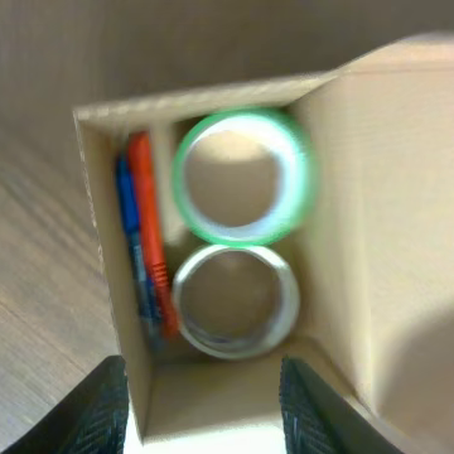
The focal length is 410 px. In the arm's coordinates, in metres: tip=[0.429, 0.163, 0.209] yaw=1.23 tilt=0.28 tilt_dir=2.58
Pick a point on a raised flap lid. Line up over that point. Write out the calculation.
Raised flap lid: at (411, 216)
Where the gripper would land: (188, 224)
Offset right in the image ≈ 0.134 m
Offset up in the image ≈ 0.017 m
Image right, in the arm's axes = (cos(yaw), sin(yaw)) = (cos(1.23), sin(1.23)) = (0.334, 0.942)
Image up, in the arm's axes = (-sin(yaw), cos(yaw)) = (-0.942, 0.334)
Move = offset right * image right + offset up * image up = 0.134 * (0.334, 0.942) + 0.017 * (-0.942, 0.334) = (0.029, 0.132) m
New position = tip + move = (0.429, 0.163) + (0.029, 0.132) = (0.458, 0.295) m
Length of the move = sqrt(0.029^2 + 0.132^2) = 0.135 m
Already lined up (within 0.02 m)? 0.135 >= 0.02, so no
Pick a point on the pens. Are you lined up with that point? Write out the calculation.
Pens: at (146, 235)
Where the gripper would land: (188, 224)
Offset right in the image ≈ -0.031 m
Offset up in the image ≈ -0.006 m
Image right, in the arm's axes = (cos(yaw), sin(yaw)) = (cos(1.23), sin(1.23)) = (0.334, 0.942)
Image up, in the arm's axes = (-sin(yaw), cos(yaw)) = (-0.942, 0.334)
Move = offset right * image right + offset up * image up = -0.031 * (0.334, 0.942) + (-0.006) * (-0.942, 0.334) = (-0.005, -0.031) m
New position = tip + move = (0.429, 0.163) + (-0.005, -0.031) = (0.424, 0.132) m
Length of the move = sqrt((-0.005)^2 + (-0.031)^2) = 0.031 m
Lined up (within 0.02 m)? 0.031 >= 0.02, so no
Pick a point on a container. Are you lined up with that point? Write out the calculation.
Container: at (222, 397)
Where the gripper would land: (188, 224)
Offset right in the image ≈ 0.022 m
Offset up in the image ≈ -0.107 m
Image right, in the arm's axes = (cos(yaw), sin(yaw)) = (cos(1.23), sin(1.23)) = (0.334, 0.942)
Image up, in the arm's axes = (-sin(yaw), cos(yaw)) = (-0.942, 0.334)
Move = offset right * image right + offset up * image up = 0.022 * (0.334, 0.942) + (-0.107) * (-0.942, 0.334) = (0.108, -0.015) m
New position = tip + move = (0.429, 0.163) + (0.108, -0.015) = (0.537, 0.148) m
Length of the move = sqrt(0.108^2 + (-0.015)^2) = 0.109 m
Lined up (within 0.02 m)? 0.109 >= 0.02, so no
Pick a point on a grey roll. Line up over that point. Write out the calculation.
Grey roll: at (235, 344)
Where the gripper would land: (188, 224)
Offset right in the image ≈ 0.038 m
Offset up in the image ≈ -0.098 m
Image right, in the arm's axes = (cos(yaw), sin(yaw)) = (cos(1.23), sin(1.23)) = (0.334, 0.942)
Image up, in the arm's axes = (-sin(yaw), cos(yaw)) = (-0.942, 0.334)
Move = offset right * image right + offset up * image up = 0.038 * (0.334, 0.942) + (-0.098) * (-0.942, 0.334) = (0.105, 0.003) m
New position = tip + move = (0.429, 0.163) + (0.105, 0.003) = (0.534, 0.166) m
Length of the move = sqrt(0.105^2 + 0.003^2) = 0.105 m
Already lined up (within 0.02 m)? 0.105 >= 0.02, so no
